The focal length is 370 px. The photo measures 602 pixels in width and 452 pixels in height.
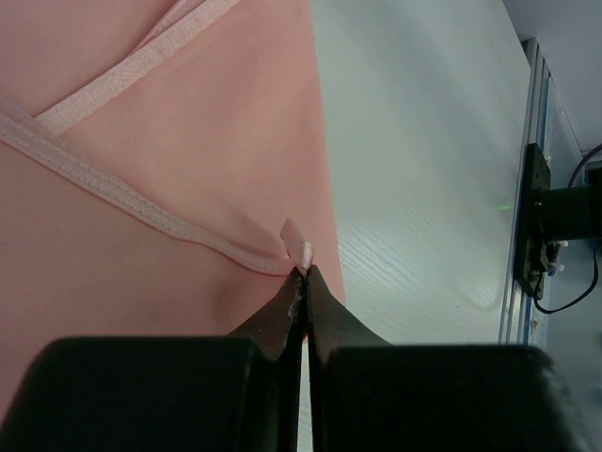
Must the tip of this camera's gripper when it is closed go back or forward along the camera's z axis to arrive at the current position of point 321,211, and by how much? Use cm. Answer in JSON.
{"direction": "forward", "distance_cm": 5.4}

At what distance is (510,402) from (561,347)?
0.570 meters

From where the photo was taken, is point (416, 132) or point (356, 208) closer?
point (356, 208)

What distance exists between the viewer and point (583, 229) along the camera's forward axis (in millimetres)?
407

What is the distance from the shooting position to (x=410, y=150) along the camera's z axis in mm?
278

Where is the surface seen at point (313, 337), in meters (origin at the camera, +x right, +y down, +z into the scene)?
(0.002, 0.025, 0.083)

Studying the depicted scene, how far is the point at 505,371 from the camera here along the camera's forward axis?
1.29 inches

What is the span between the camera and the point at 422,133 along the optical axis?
29.3 centimetres

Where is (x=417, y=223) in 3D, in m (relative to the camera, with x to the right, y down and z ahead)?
(0.082, -0.003, 0.274)

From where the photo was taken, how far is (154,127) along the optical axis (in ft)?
0.473

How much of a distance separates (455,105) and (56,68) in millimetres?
319

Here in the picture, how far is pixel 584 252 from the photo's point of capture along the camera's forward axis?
640 millimetres

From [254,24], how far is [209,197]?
9.3cm

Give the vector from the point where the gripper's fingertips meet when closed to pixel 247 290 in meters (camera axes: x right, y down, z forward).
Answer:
(-0.024, 0.009, 0.016)

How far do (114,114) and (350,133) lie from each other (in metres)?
0.137

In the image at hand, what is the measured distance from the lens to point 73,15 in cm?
12.8

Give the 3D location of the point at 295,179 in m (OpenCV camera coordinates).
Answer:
(-0.005, -0.025, 0.192)

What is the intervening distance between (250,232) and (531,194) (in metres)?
0.411

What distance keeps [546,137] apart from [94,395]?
0.663 m

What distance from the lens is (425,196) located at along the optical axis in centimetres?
28.7

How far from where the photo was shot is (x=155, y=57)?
0.478 feet

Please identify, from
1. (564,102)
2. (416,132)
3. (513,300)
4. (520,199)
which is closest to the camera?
(416,132)

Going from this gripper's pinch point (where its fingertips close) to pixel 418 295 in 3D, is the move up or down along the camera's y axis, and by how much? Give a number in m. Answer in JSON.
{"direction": "down", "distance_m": 0.030}

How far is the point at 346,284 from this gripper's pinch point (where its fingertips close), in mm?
70

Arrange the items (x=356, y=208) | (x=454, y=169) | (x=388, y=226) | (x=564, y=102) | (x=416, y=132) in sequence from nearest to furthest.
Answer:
(x=356, y=208), (x=388, y=226), (x=416, y=132), (x=454, y=169), (x=564, y=102)

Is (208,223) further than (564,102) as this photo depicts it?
No

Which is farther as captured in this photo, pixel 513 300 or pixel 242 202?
pixel 513 300
